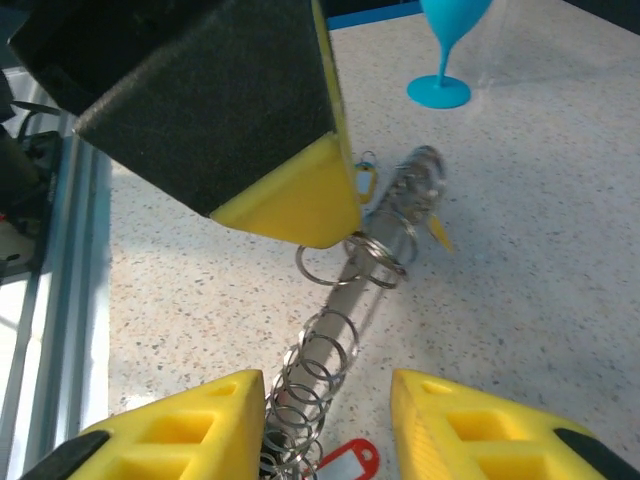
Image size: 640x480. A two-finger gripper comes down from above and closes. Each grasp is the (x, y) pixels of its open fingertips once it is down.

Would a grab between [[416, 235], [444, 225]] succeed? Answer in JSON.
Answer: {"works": true}

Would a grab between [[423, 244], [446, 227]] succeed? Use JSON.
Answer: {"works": true}

